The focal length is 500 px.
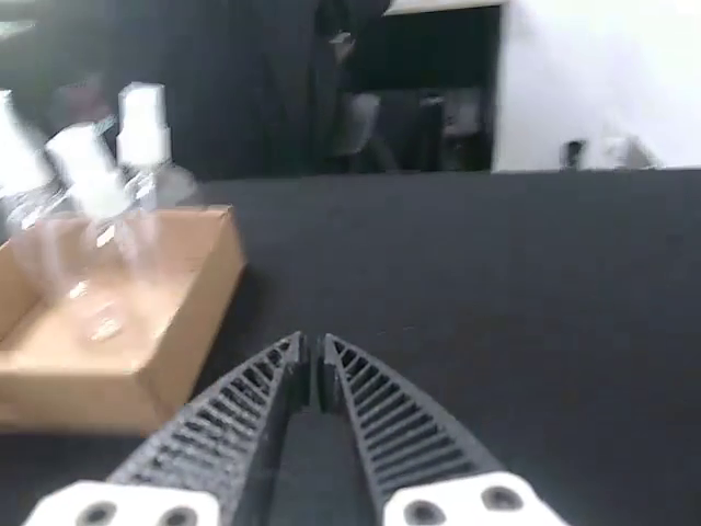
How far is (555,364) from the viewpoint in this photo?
0.26 metres

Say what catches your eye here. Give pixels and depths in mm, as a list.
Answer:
- box (131,318): 329 mm

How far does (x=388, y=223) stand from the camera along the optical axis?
0.38 metres

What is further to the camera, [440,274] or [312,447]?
[440,274]

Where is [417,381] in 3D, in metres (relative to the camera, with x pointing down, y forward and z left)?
(0.066, 0.262, -0.039)

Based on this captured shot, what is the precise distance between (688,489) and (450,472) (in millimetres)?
182

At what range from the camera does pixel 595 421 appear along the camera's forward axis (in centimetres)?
23.4

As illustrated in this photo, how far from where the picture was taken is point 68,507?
0.07 m

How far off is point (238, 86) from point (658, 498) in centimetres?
62.0

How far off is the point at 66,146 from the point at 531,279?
26.9 centimetres

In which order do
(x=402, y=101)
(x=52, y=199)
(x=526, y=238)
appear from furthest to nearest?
(x=402, y=101), (x=526, y=238), (x=52, y=199)

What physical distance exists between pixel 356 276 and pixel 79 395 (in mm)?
173

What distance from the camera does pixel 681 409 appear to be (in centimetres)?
23.3

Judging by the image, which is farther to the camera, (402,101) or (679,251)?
(402,101)

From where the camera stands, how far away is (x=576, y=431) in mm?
231

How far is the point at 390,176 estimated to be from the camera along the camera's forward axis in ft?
1.43

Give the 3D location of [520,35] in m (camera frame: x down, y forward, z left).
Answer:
(-0.676, 1.524, -0.541)

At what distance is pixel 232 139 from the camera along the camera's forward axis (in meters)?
0.71
